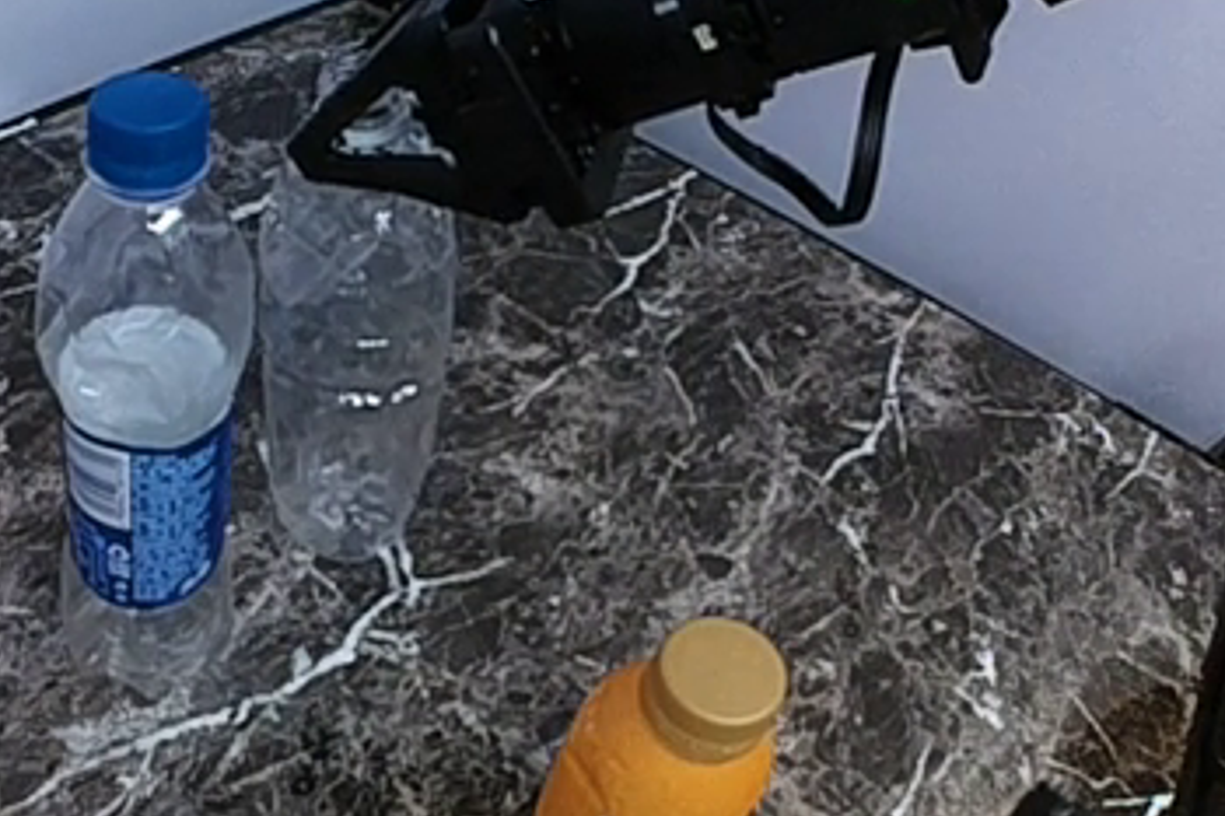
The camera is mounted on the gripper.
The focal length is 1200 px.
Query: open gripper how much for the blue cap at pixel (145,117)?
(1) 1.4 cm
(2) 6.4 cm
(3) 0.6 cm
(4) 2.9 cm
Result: 4
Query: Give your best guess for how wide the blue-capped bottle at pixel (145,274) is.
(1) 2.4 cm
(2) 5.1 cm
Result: 2
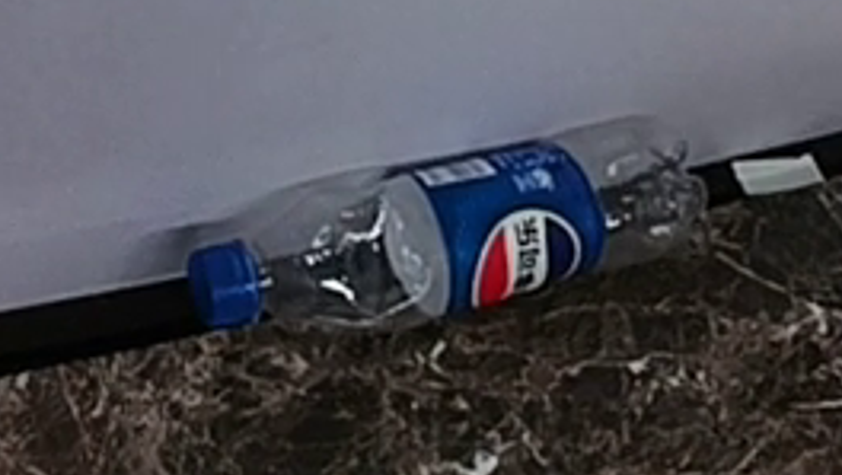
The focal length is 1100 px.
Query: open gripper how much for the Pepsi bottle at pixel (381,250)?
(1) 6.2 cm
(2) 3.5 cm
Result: 1
